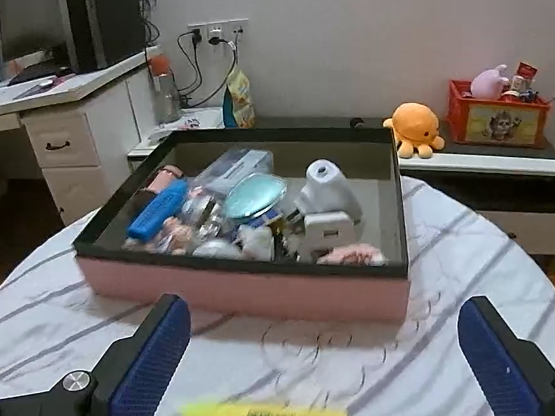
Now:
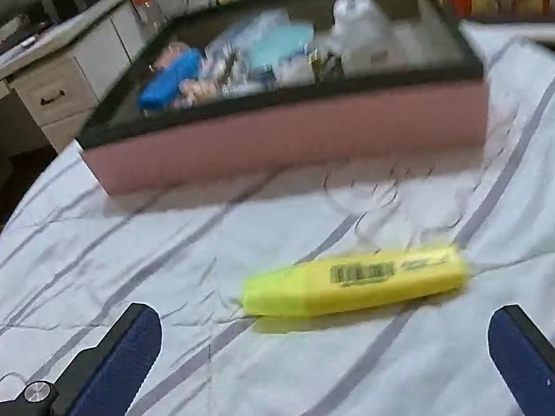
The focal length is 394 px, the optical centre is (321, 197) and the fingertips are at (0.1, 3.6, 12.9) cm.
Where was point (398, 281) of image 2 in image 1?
out of view
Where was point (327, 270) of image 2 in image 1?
[245, 413]
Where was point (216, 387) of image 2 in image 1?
out of view
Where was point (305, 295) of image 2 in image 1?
out of view
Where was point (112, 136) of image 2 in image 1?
[103, 256]
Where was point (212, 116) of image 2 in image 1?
[184, 265]
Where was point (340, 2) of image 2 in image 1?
[313, 167]
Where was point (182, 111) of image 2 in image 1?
[161, 255]
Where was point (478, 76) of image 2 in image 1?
[402, 276]
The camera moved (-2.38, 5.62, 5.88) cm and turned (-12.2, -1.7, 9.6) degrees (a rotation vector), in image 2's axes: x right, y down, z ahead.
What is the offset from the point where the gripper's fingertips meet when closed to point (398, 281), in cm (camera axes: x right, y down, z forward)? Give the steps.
Match in image 1: out of view, so can't triangulate
Depth ≈ 16.8 cm
Right of the camera ≈ 3.4 cm
Down from the camera ≈ 3.7 cm
Offset = (right, down, depth) - fingertips = (3.4, 3.7, 16.8) - (0.1, 3.6, 12.9) = (3.3, 0.1, 3.9) cm
Would the fingertips close on that exact spot? no
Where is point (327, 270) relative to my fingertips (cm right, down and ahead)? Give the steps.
Match in image 1: (245, 413)
Lens distortion: too large to triangulate
Depth ≈ 17.7 cm
Right of the camera = (x - centre x) * depth / focal length = (327 - 321) * 17.7 / 394 = 0.3 cm
Down from the camera = (y - centre y) * depth / focal length = (270 - 197) * 17.7 / 394 = 3.3 cm
Offset = (right, down, depth) - fingertips = (0.3, 3.3, 17.7) - (0.1, 3.6, 12.9) = (0.2, -0.3, 4.8) cm
Would the fingertips close on that exact spot? no
